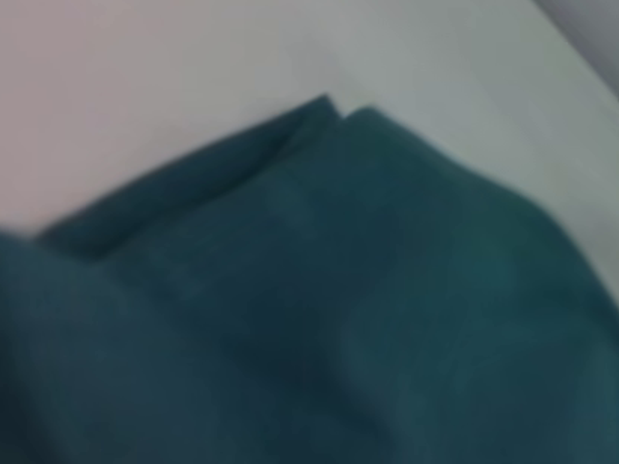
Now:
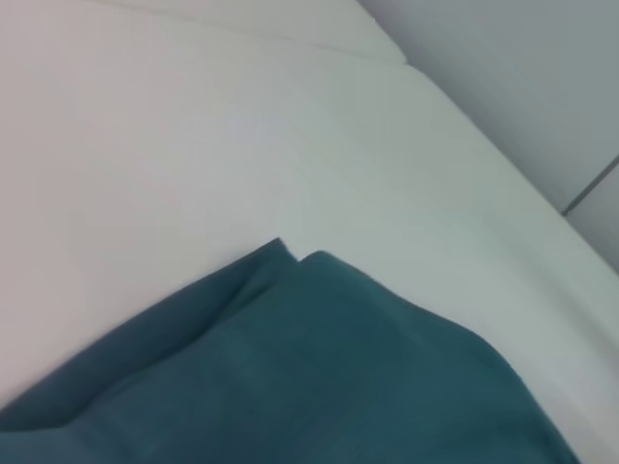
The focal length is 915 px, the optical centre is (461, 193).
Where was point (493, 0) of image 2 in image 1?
out of view
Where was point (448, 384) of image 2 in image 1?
[503, 252]
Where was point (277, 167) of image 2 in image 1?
[328, 23]
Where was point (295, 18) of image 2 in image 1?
out of view
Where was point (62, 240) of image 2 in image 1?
[99, 72]
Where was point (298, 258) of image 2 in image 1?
[343, 115]
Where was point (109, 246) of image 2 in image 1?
[149, 83]
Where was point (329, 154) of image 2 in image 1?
[381, 15]
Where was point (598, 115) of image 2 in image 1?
out of view
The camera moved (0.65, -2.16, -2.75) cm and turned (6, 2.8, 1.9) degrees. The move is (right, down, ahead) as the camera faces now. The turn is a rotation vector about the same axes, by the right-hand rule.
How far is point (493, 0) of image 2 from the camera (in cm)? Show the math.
In image 1: out of view, so can't triangulate
Estimated depth ≈ 87.6 cm
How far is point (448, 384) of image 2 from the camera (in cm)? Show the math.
In image 1: (503, 252)
Lens distortion: small
Without the rotation = (503, 252) rotated by (-6, -2.8, -1.9) degrees = (462, 348)
Disparity in y = 348 − 384 = -36 px
Pixels from centre = 348 − 193 = 155 px
Depth = (focal length × move down − pixels from centre × move ahead) / disparity = (915 × (-2.16) − 155 × (-2.75)) / (-36) = (-1976.4 − (-426.25)) / (-36) = -1550.15 / (-36) = 43.1 cm
